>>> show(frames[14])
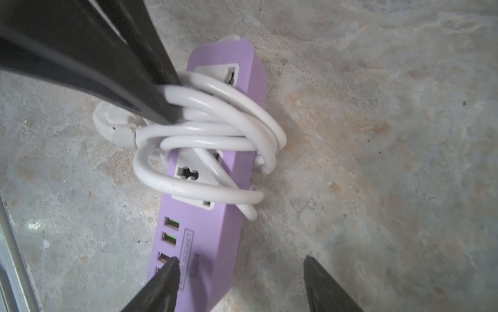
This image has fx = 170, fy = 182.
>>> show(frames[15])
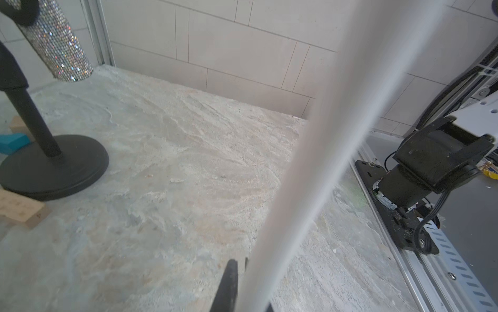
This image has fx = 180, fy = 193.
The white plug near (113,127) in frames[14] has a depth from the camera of 12.6 centimeters.
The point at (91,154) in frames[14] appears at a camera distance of 18.1 centimeters.
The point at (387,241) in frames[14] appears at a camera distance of 13.6 centimeters.
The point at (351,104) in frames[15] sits 3.7 centimeters from the camera.
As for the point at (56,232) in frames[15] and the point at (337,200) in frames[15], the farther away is the point at (337,200) in frames[15].
